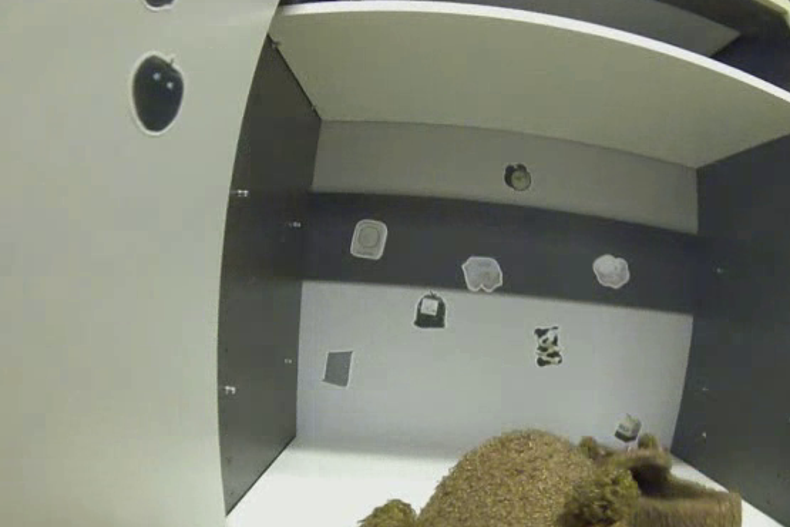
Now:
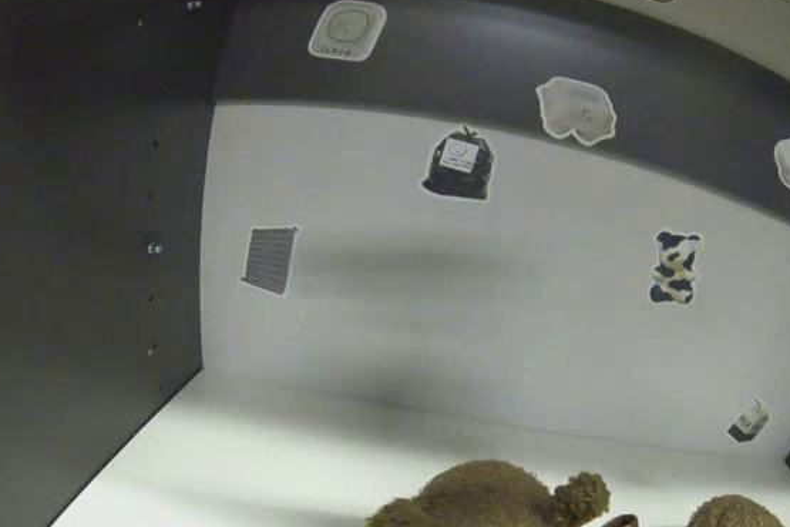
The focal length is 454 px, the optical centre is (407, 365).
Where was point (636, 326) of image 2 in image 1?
[534, 382]
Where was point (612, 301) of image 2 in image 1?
[518, 369]
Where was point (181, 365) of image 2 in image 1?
[289, 429]
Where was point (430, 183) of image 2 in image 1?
[416, 322]
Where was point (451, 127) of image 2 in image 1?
[424, 292]
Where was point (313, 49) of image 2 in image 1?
[353, 251]
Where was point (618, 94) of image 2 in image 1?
[502, 260]
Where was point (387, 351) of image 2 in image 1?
[402, 411]
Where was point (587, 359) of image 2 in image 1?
[511, 403]
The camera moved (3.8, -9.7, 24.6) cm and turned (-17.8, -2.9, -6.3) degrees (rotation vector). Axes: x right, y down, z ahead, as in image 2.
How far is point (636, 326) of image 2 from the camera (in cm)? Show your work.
Same point in image 1: (534, 382)
Lens distortion: too large to triangulate
Depth by eye ≈ 27.1 cm
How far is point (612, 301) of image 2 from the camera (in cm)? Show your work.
Same point in image 1: (518, 369)
Lens distortion: too large to triangulate
Depth by eye ≈ 26.3 cm
